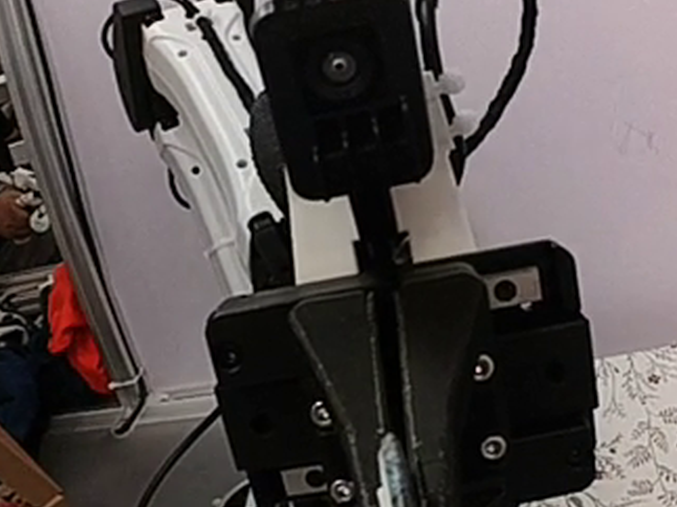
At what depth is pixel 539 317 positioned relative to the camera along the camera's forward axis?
0.604 feet

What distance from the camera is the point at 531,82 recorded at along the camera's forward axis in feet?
2.098

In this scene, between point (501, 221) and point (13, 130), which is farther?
point (13, 130)

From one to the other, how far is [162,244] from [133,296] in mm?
73

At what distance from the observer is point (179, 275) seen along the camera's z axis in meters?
0.738

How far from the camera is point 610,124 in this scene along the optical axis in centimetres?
64.7

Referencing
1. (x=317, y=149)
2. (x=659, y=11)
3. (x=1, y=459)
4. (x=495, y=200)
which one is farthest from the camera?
(x=495, y=200)

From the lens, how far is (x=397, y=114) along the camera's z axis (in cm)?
15.8

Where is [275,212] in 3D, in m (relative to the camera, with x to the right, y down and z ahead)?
(-0.030, -0.020, 0.346)

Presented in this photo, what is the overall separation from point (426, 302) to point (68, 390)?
28.26 inches

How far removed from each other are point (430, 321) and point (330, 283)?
42 millimetres

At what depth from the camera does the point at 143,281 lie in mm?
746

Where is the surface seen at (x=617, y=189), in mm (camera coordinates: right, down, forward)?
(275, -65, 671)

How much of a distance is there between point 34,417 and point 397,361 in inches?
27.45

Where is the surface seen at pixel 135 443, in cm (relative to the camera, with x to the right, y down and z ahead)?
(-21.6, 19.6, 71.5)

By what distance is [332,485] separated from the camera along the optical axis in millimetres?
175

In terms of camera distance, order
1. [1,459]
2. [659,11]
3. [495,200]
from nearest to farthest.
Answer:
[1,459]
[659,11]
[495,200]

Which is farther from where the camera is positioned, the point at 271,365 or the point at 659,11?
the point at 659,11

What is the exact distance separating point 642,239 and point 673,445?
0.237 metres

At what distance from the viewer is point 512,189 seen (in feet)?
2.238

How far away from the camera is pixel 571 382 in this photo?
0.177m

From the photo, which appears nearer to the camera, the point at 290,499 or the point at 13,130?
the point at 290,499

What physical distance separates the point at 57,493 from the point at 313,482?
0.509m
